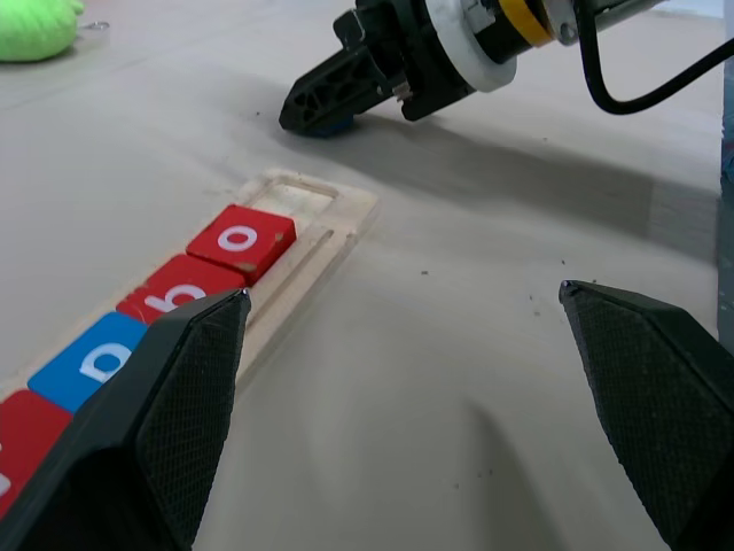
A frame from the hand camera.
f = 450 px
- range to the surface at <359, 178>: 0.217 m.
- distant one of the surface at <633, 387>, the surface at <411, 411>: The surface at <411, 411>.
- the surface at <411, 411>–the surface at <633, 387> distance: 0.063 m.
